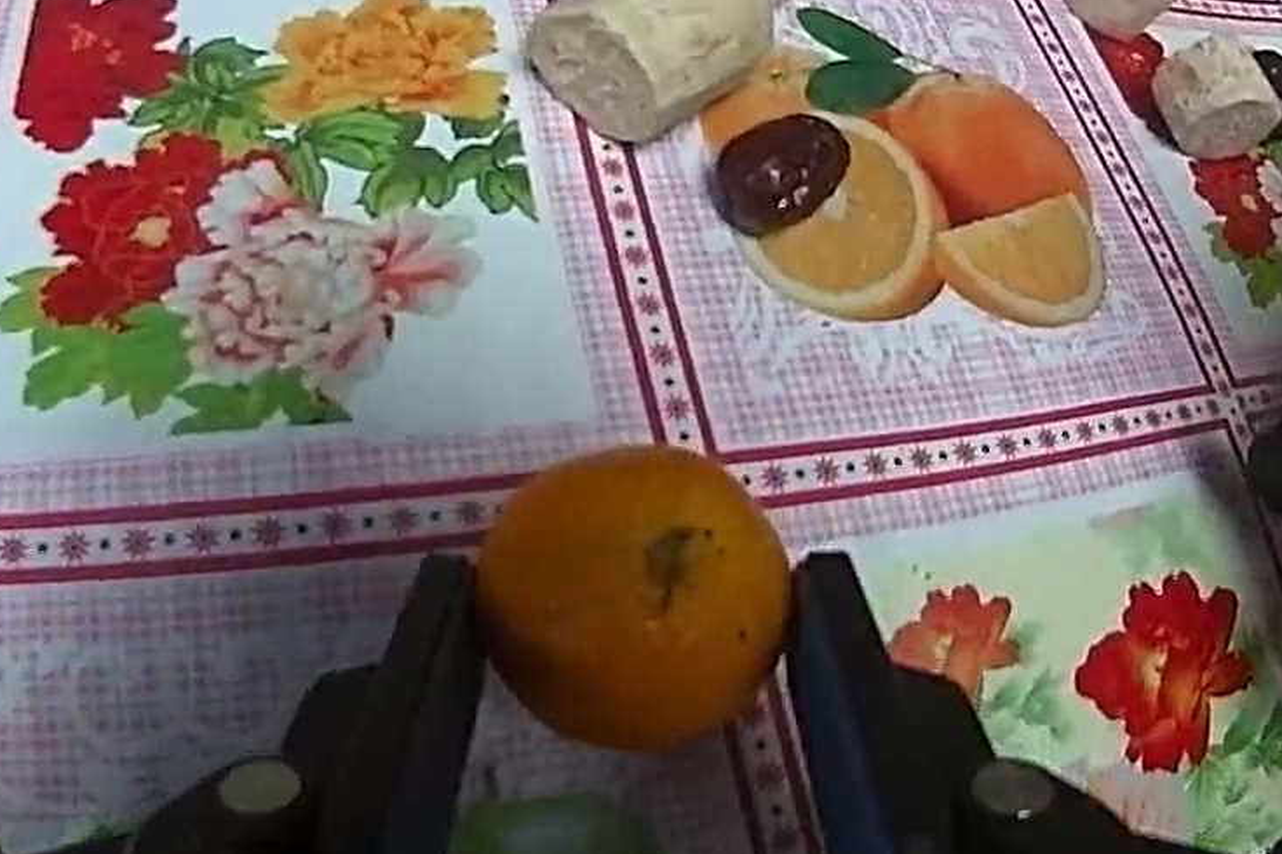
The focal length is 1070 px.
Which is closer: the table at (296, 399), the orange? The orange.
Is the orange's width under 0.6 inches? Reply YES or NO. NO.
